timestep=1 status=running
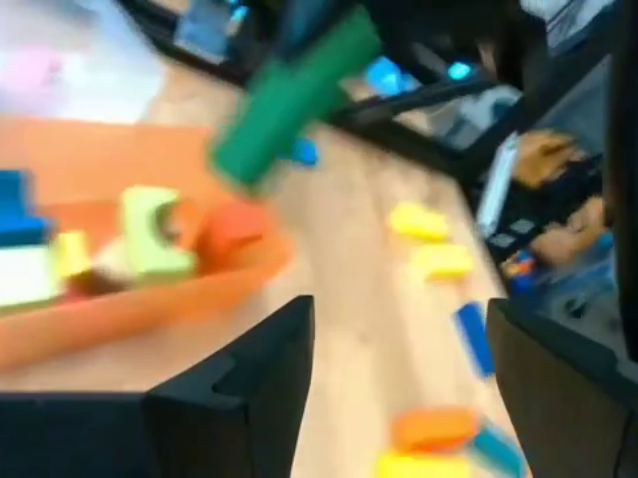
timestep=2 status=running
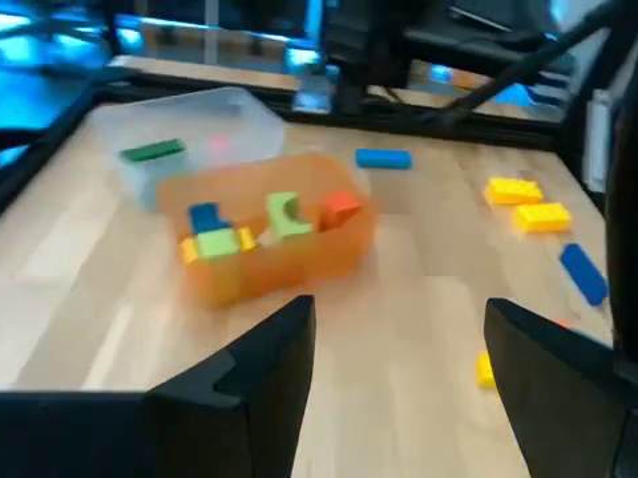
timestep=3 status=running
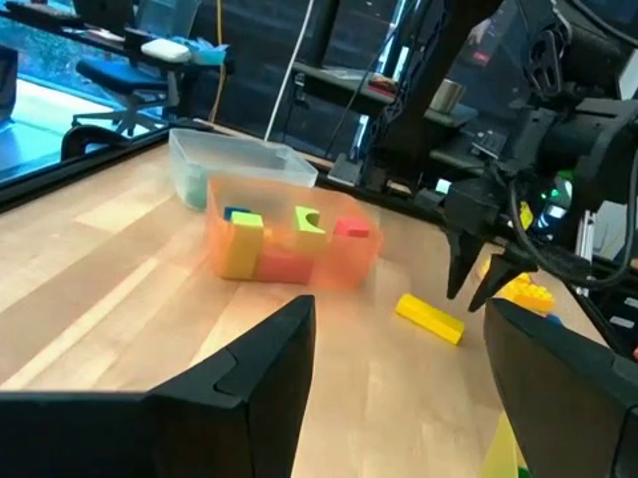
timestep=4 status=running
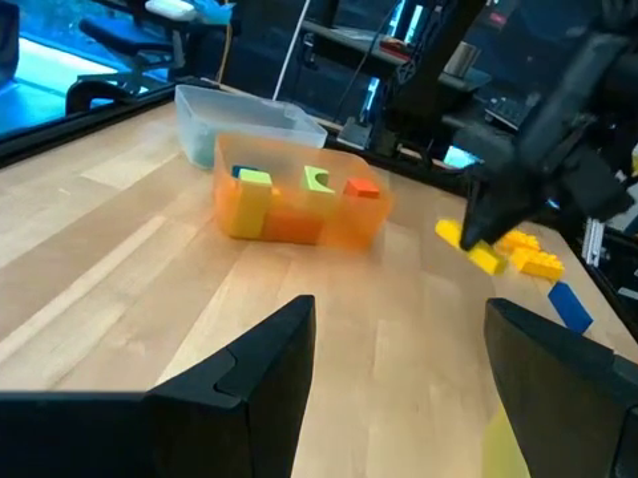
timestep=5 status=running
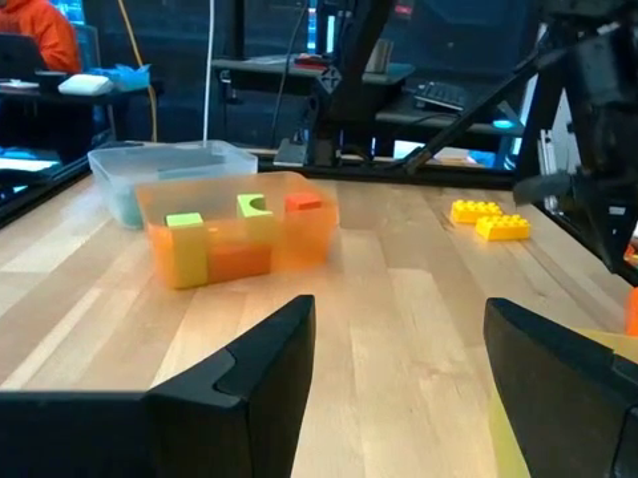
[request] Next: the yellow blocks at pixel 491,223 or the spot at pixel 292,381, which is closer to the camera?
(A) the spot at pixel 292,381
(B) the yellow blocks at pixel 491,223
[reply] A
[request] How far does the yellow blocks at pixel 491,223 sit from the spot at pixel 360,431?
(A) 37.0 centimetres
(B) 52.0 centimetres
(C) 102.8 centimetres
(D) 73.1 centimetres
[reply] A
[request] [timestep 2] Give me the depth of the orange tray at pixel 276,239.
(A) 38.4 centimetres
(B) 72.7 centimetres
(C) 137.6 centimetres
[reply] A
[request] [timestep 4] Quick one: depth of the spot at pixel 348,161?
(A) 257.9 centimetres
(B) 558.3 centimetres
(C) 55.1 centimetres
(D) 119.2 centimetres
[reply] C
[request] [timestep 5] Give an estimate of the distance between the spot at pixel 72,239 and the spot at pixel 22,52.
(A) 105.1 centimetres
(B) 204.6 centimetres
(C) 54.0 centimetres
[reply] B
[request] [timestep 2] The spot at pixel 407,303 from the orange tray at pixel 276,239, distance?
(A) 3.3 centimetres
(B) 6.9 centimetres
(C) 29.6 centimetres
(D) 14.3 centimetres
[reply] D
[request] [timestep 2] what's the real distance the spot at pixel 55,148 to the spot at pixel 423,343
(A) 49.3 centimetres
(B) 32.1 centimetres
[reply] A
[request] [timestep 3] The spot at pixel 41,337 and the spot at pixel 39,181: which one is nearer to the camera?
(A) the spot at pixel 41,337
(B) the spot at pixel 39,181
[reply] A
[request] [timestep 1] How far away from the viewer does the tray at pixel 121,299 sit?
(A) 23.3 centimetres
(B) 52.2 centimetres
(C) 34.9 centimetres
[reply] A
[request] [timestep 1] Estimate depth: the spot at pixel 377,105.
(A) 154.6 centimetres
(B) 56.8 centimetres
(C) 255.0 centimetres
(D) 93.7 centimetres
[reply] B
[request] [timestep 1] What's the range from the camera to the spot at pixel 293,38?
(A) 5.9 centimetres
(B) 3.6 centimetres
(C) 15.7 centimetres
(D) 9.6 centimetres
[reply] C
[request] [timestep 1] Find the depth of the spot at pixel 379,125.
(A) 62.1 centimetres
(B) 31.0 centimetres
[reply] A
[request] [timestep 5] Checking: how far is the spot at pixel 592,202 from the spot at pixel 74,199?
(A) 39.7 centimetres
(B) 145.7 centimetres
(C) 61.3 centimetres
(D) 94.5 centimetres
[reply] C
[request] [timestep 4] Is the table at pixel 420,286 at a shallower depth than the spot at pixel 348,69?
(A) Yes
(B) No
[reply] A
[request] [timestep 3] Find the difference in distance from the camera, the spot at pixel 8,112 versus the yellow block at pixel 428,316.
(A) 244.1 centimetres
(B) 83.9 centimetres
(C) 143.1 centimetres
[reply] A
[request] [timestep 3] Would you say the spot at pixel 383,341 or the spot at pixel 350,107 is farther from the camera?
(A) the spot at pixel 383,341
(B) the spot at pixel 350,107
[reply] B
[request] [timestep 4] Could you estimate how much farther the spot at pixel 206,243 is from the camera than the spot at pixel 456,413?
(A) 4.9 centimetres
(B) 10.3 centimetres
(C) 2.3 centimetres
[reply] B
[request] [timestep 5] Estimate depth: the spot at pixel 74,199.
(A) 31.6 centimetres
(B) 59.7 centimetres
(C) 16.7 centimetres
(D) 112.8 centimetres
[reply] B
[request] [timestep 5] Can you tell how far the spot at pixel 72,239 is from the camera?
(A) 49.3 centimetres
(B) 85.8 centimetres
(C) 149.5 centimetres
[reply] A
